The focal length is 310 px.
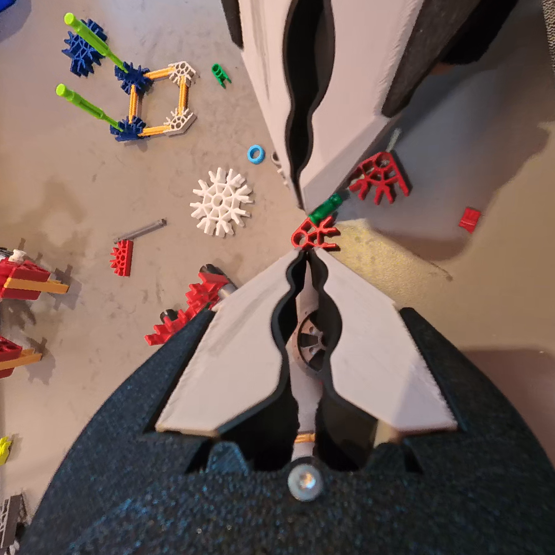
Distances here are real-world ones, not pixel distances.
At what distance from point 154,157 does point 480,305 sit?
20.5 cm

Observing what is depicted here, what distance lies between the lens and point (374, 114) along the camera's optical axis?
0.090 metres

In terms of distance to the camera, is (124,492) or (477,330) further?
(477,330)

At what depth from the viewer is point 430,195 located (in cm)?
13.5

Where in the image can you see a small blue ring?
[256,155]

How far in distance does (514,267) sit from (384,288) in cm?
5.4

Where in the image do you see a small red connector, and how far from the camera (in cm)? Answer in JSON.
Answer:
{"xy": [314, 233], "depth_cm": 15.4}

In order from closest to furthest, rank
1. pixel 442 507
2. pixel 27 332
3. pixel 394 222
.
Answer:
pixel 442 507, pixel 394 222, pixel 27 332

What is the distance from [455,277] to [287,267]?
0.075 meters

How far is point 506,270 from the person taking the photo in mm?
119

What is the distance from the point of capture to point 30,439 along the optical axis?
23.6 cm

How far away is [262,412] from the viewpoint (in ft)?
0.219

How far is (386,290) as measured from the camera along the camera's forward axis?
140mm

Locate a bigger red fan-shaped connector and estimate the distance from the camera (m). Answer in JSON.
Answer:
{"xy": [380, 177], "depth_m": 0.145}

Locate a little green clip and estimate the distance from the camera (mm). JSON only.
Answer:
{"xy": [219, 74], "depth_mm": 187}

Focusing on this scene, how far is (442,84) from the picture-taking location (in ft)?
0.448

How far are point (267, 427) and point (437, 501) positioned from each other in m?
0.036

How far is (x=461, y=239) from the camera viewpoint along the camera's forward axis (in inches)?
5.01

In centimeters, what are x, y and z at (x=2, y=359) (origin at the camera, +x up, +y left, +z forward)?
(-5.1, 16.8, 21.3)

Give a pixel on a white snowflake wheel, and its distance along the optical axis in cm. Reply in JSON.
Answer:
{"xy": [221, 202], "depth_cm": 18.5}

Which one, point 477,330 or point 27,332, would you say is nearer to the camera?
point 477,330

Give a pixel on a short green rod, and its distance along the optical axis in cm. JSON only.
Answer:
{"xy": [326, 211], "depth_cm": 15.2}

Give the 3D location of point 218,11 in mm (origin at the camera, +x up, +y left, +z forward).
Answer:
(161, 34, 197)
